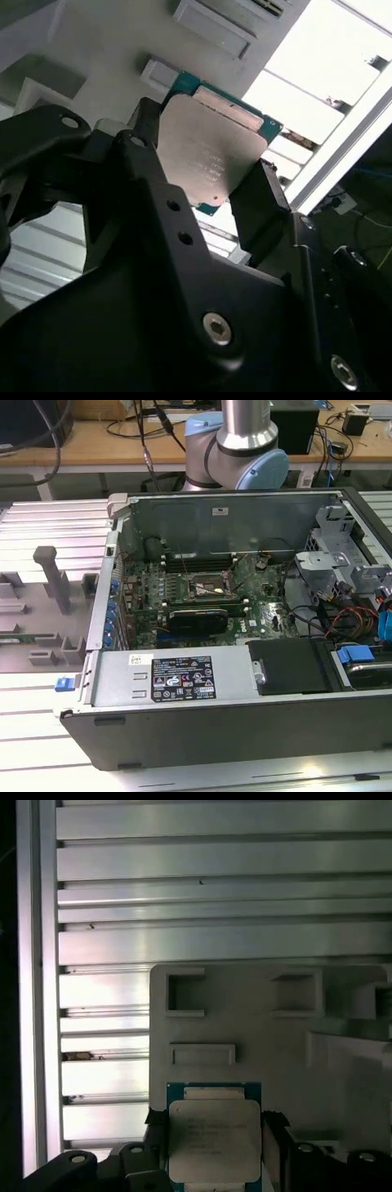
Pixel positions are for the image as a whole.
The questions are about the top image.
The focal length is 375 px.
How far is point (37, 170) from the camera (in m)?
0.099
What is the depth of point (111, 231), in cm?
9.6
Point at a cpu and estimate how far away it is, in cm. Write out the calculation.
Location: (210, 150)
Endpoints: (160, 113), (248, 172)
Span in pixels = √((248 − 160)² + (172 − 113)²) = 106 px
Actual span ≈ 4.3 cm
Distance = focal length × actual span ÷ span in pixels = 375 × 4.3 ÷ 106 = 15.2 cm
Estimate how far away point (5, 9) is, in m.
0.254
